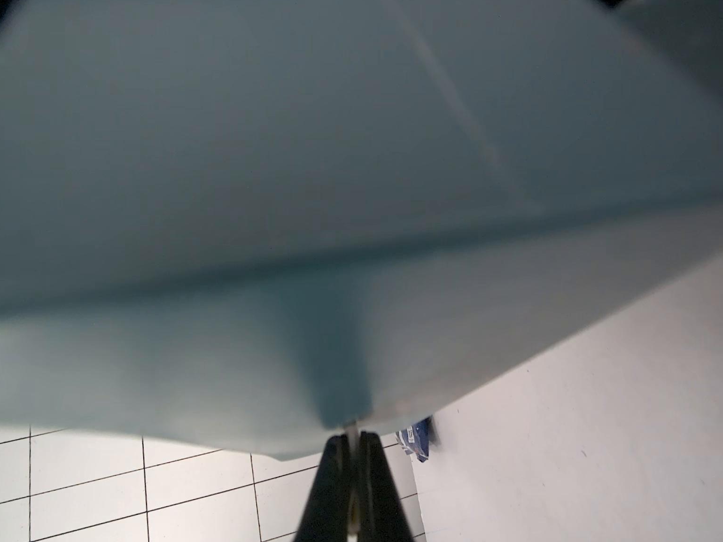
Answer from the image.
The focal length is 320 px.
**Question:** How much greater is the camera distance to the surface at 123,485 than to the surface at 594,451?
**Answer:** 13.4 in

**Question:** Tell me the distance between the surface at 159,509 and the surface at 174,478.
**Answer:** 1.7 in

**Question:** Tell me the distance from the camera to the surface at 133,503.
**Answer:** 19.2 in

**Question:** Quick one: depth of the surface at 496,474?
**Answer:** 9.7 in

